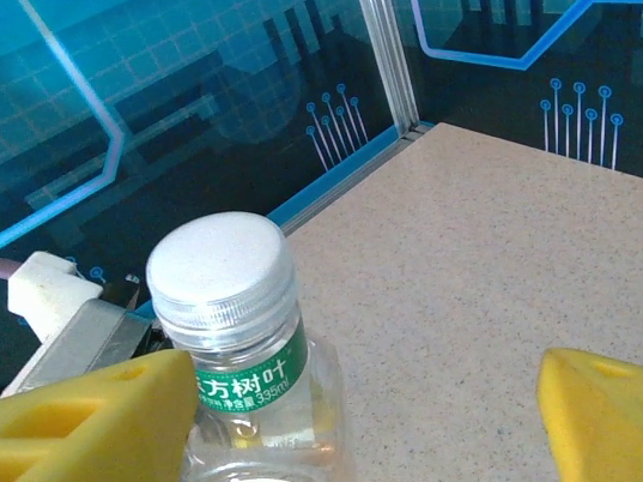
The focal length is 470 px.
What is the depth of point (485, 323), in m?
0.55
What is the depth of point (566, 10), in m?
0.61
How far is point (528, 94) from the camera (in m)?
0.74
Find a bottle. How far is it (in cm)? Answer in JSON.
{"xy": [270, 421], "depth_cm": 14.1}
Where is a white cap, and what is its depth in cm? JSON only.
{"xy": [219, 272], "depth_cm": 12.4}
